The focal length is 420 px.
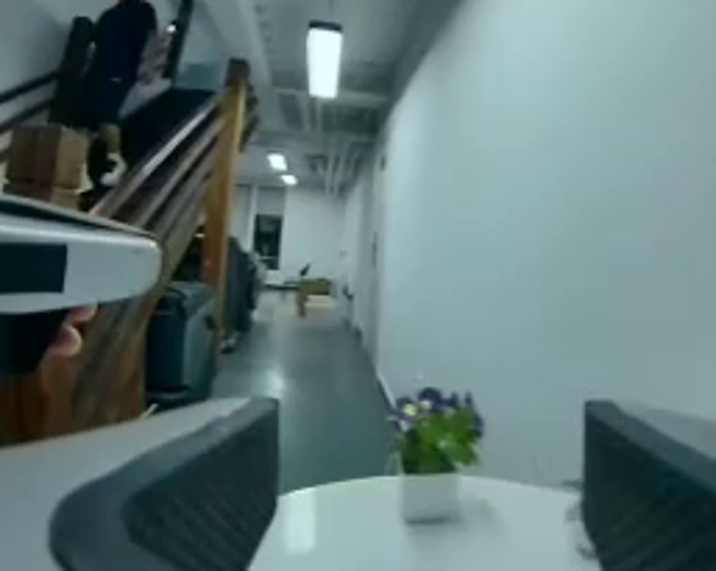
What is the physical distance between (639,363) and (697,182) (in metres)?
0.291

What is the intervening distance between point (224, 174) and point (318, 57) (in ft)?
3.560

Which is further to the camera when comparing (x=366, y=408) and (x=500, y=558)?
(x=366, y=408)

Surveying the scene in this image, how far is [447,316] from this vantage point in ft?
5.251

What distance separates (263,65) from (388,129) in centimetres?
117.0

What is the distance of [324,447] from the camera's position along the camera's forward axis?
7.316ft

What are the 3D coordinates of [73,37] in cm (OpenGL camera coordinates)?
(-236.7, 182.5, -275.4)

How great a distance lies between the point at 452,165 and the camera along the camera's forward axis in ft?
5.209

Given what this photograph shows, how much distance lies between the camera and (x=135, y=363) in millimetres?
2028

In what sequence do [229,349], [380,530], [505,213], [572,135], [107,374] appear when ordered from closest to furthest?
[380,530]
[572,135]
[505,213]
[107,374]
[229,349]

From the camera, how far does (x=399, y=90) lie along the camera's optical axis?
298.4 centimetres

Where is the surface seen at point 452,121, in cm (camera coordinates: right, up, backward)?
(38.2, 67.2, -160.4)

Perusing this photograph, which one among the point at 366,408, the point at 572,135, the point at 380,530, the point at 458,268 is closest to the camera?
the point at 380,530

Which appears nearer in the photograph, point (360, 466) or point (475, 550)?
point (475, 550)

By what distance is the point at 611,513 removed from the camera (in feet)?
0.242

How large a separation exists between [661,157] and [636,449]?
2.052 feet

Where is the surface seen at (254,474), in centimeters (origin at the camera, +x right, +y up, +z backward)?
(-2.3, -4.2, -9.4)

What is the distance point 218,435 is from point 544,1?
114.0 cm

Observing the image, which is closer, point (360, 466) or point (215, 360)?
point (360, 466)

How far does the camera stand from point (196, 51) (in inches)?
177.95

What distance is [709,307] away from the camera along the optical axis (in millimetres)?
432

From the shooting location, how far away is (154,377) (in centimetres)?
233.4

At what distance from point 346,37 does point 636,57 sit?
2759 millimetres
